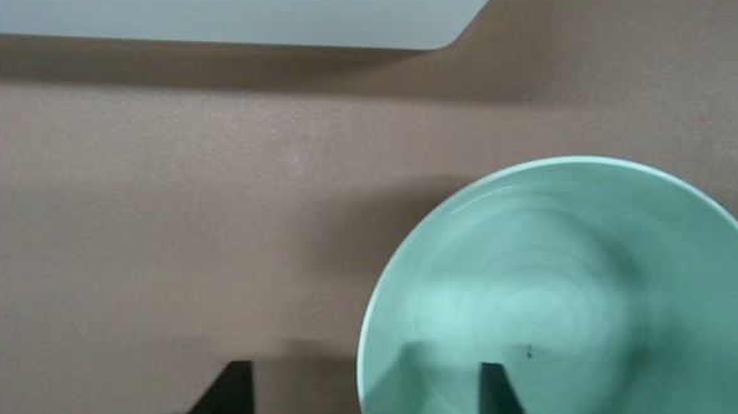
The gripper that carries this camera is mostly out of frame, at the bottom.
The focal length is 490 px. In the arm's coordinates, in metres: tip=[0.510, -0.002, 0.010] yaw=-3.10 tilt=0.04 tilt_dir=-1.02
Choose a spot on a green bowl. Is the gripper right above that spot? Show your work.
Green bowl: pixel (592, 300)
Where the gripper would land: (365, 400)
Offset right in the image ≈ 0.083 m
Offset up in the image ≈ 0.029 m
Image right, in the arm's axes = (cos(yaw), sin(yaw)) = (cos(-3.10), sin(-3.10)) = (-0.999, -0.042)
Image up, in the arm's axes = (-sin(yaw), cos(yaw)) = (0.042, -0.999)
Move = offset right · image right + offset up · image up = 0.083 · (-0.999, -0.042) + 0.029 · (0.042, -0.999) = (-0.082, -0.032) m
New position = tip + move = (0.510, -0.002) + (-0.082, -0.032) = (0.428, -0.034) m
Distance to move = √((-0.082)² + (-0.032)²) = 0.088 m
Lined up (within 0.02 m)? 0.088 ≥ 0.02, so no
